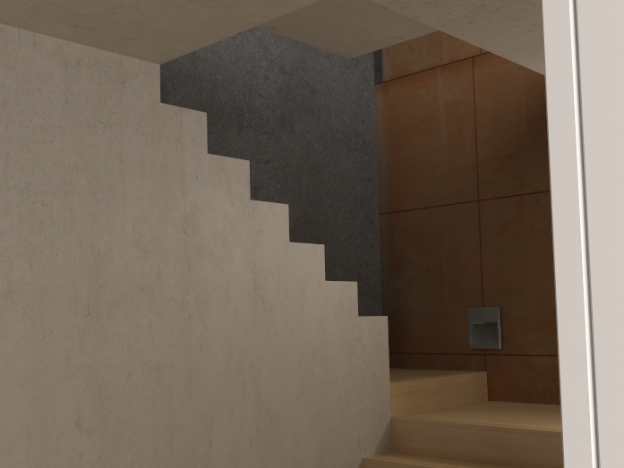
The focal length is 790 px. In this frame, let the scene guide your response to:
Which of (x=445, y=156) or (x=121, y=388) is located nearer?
(x=121, y=388)

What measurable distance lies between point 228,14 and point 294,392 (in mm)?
1776

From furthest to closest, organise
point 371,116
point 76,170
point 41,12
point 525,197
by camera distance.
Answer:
point 371,116
point 525,197
point 76,170
point 41,12

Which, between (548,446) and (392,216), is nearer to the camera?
(548,446)

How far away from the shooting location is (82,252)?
294 centimetres

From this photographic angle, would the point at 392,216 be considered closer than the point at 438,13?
No

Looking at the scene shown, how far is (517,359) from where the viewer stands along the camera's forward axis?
486 cm

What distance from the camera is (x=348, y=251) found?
211 inches

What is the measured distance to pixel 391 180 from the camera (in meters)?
5.58

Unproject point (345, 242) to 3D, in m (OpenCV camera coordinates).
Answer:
(0.22, 0.05, 5.34)

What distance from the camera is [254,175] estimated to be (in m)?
4.77

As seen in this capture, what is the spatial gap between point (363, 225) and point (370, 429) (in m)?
1.76

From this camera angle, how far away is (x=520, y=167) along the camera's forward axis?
4929 mm

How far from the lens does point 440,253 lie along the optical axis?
208 inches

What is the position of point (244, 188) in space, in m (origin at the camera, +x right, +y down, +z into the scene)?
(-0.30, -0.21, 3.59)

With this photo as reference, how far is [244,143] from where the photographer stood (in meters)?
4.73

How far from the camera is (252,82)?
4.82 metres

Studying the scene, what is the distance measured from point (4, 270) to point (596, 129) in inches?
100

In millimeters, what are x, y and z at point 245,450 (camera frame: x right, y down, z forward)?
(-291, 952, 3447)

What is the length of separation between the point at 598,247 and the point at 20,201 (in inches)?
102

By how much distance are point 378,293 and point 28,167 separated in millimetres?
3184

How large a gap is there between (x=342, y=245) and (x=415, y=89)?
46.9 inches

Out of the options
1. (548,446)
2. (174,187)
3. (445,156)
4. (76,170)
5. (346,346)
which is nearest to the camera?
(76,170)
